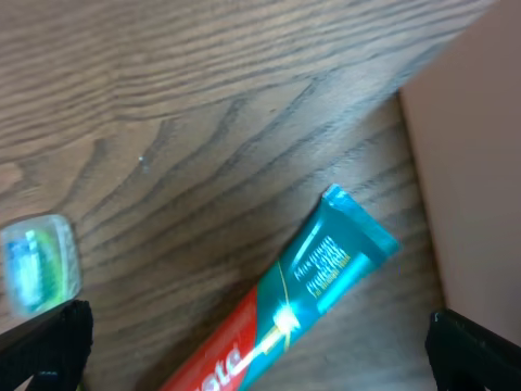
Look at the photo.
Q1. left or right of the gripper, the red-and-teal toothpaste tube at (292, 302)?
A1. right

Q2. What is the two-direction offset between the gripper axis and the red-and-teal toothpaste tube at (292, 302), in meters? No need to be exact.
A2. 0.01 m to the right and 0.02 m down

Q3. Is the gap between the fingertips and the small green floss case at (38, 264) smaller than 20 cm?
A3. yes

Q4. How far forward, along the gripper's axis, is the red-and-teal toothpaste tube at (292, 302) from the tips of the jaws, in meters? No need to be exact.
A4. 0.03 m

